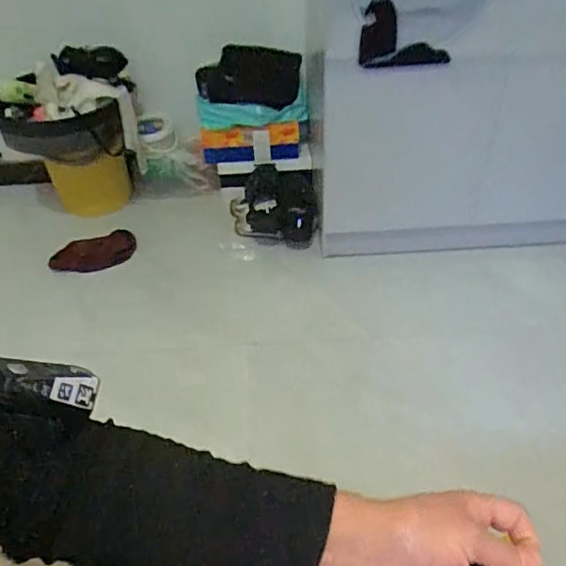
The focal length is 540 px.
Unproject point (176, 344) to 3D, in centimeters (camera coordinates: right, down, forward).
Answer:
(-25.2, 14.5, 127.8)

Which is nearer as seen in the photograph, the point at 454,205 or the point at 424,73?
the point at 424,73

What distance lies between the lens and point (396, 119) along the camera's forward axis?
1.269 meters

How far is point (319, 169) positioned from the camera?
1.494 meters

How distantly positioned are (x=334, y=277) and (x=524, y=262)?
0.487m

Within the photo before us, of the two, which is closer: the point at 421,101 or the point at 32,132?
the point at 421,101

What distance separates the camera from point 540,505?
1.023 m

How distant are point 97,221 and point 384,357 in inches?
35.34

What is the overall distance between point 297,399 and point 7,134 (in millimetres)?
1005

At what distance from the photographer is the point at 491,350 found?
3.927 feet

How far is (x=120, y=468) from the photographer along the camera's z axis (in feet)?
1.210

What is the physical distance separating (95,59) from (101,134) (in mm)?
212

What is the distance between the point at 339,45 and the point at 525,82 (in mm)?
421

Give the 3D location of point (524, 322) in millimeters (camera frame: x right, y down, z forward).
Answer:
(535, 89, 1202)

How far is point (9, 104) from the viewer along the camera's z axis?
4.400ft

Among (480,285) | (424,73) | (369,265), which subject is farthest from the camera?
(369,265)

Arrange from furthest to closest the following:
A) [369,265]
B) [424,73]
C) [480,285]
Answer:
[369,265] → [480,285] → [424,73]

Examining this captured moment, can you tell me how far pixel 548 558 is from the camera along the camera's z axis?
960 millimetres

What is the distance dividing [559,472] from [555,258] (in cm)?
54.7

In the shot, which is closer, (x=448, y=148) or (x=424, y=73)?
(x=424, y=73)

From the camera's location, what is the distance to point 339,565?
0.336 metres

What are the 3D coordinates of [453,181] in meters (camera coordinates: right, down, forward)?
(0.455, -0.269, 1.443)

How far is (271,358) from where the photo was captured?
1.260m
